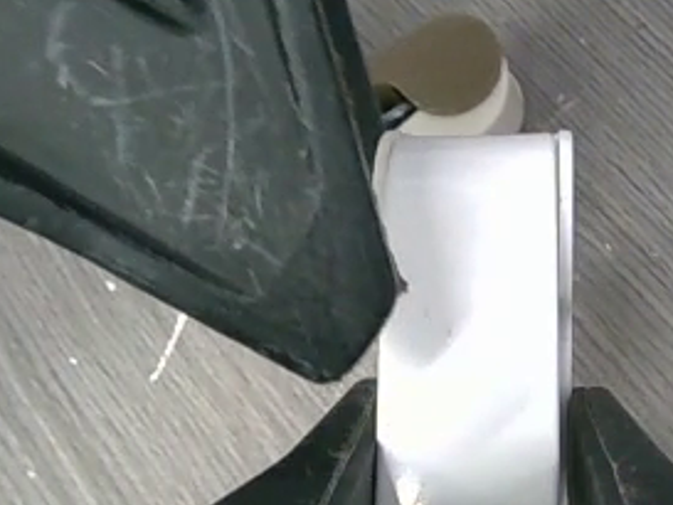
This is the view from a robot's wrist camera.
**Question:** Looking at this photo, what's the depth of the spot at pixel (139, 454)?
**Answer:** ~270 mm

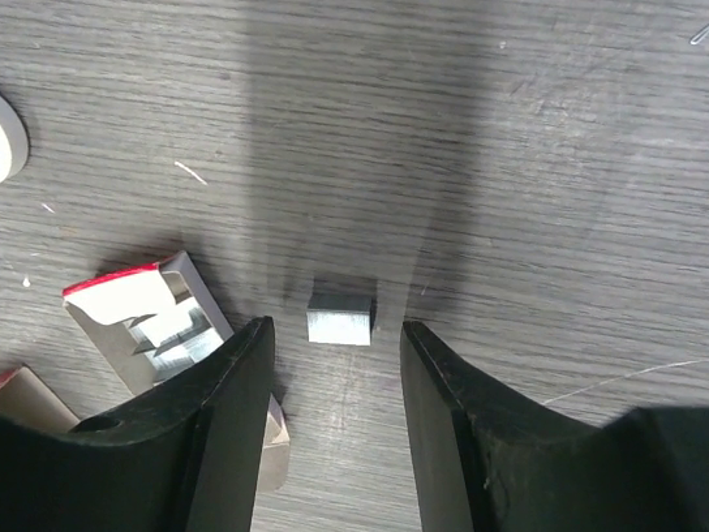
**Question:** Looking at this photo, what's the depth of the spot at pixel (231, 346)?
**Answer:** ~117 mm

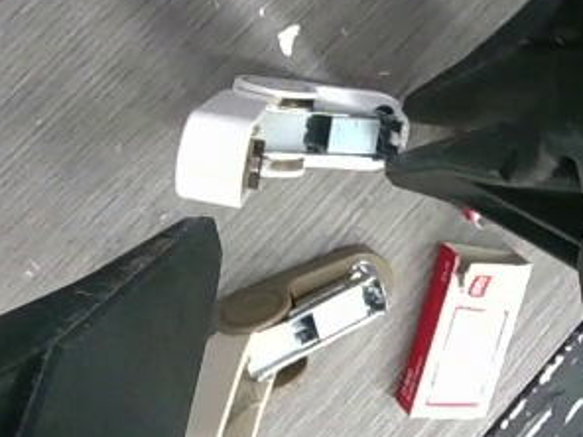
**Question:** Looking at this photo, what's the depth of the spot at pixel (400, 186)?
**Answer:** ~258 mm

